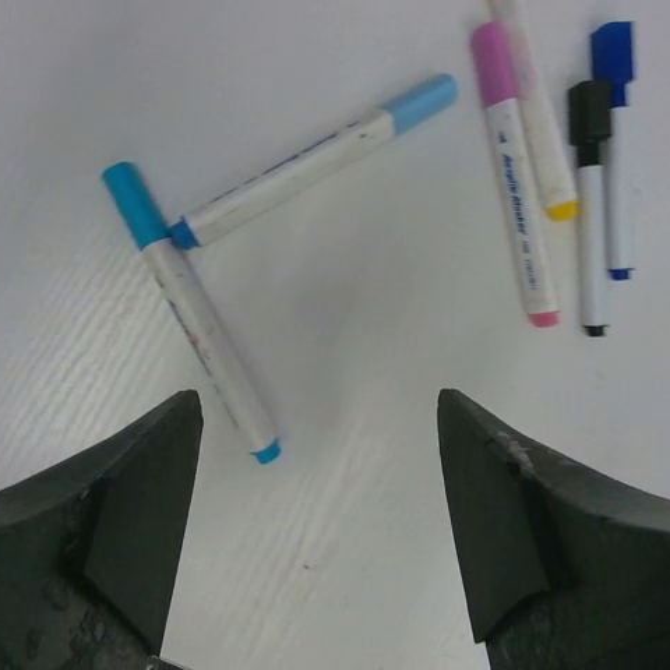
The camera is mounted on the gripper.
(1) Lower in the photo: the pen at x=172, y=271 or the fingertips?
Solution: the fingertips
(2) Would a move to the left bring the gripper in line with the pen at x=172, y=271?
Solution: yes
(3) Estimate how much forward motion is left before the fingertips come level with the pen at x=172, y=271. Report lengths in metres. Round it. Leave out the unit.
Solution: 0.07
